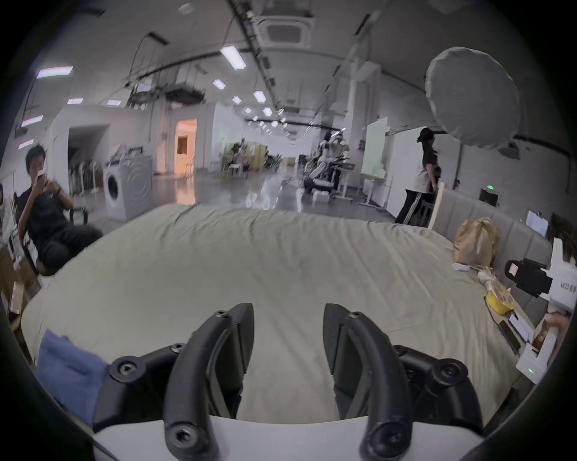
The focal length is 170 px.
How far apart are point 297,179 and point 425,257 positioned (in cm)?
535.6

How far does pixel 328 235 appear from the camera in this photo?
0.751 meters

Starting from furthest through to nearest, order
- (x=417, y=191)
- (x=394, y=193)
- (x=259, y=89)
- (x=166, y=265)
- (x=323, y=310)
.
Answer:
1. (x=259, y=89)
2. (x=394, y=193)
3. (x=417, y=191)
4. (x=166, y=265)
5. (x=323, y=310)

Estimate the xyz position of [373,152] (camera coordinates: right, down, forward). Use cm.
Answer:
(205.8, -192.2, 356.6)

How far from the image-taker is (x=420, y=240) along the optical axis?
81.6 centimetres

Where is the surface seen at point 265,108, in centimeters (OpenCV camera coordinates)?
(-99.9, -528.0, 608.7)

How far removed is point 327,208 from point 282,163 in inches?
170.53

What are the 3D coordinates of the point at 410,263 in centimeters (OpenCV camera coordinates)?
(49.6, 13.1, 57.9)

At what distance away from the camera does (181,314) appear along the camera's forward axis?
0.290m

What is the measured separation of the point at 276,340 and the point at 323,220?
0.724 m

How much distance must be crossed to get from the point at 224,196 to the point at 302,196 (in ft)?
5.620

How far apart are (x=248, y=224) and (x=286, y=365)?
2.025ft

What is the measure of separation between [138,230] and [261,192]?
134.41 inches

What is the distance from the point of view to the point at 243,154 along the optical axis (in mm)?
5854

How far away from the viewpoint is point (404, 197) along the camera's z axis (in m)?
2.575

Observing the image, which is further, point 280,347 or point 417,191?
point 417,191

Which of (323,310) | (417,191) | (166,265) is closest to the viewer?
(323,310)

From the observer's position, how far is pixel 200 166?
6.049 metres

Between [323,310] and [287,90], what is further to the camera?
[287,90]

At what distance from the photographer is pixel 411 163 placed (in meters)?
2.323

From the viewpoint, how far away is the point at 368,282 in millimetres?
462

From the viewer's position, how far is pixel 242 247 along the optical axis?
1.895ft

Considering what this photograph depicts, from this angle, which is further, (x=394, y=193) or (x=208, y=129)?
(x=208, y=129)
